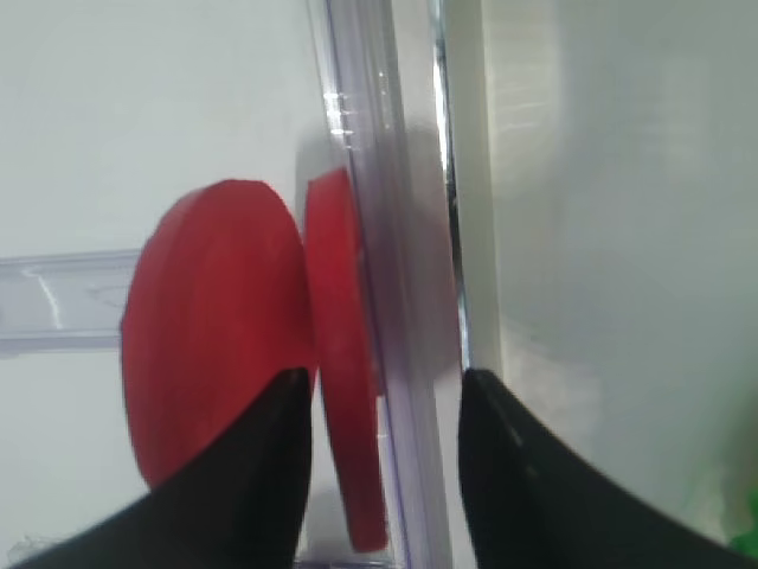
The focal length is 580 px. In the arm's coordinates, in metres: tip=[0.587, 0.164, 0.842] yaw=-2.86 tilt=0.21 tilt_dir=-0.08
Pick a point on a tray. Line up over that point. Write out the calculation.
Tray: pixel (400, 309)
Where the gripper would land: (385, 392)
Gap right in the picture ≈ -0.006 m, after correcting for the viewing angle (in raw pixels, the point is right of the landing spot)
Gap up in the picture ≈ -0.005 m, after correcting for the viewing angle (in raw pixels, the point is above the landing spot)
Picture right, in the arm's axes = (cos(yaw), sin(yaw)) = (cos(-2.86), sin(-2.86)) = (-0.961, -0.278)
Picture up, in the arm's axes = (-sin(yaw), cos(yaw)) = (0.278, -0.961)
Move = gap right · picture right + gap up · picture up = -0.006 · (-0.961, -0.278) + (-0.005) · (0.278, -0.961) = (0.004, 0.006) m
Target = tip + move = (0.587, 0.164) + (0.004, 0.006) = (0.591, 0.170) m
Length of the move = √(0.004² + 0.006²) = 0.007 m
Lined up before moving (within 0.02 m)? 0.007 < 0.02, so yes
